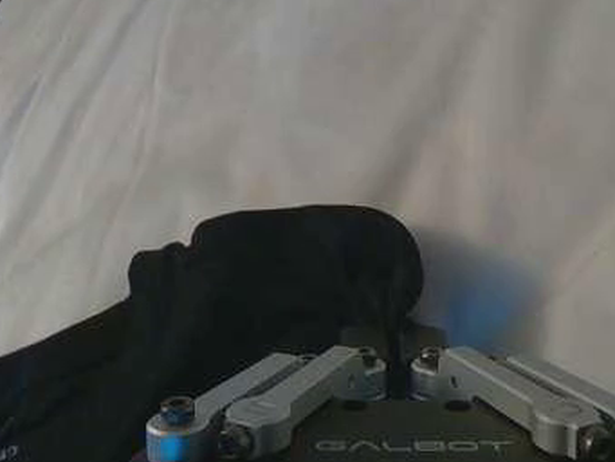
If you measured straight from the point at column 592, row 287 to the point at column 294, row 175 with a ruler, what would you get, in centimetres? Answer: 14.4 centimetres.
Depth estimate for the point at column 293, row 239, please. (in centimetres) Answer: 25.6 centimetres.
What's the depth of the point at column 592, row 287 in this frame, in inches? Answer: 7.6 inches.
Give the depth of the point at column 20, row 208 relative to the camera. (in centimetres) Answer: 51.6 centimetres.
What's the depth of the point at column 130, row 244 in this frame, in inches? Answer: 14.3 inches.
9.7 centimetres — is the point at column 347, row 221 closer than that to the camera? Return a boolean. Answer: False
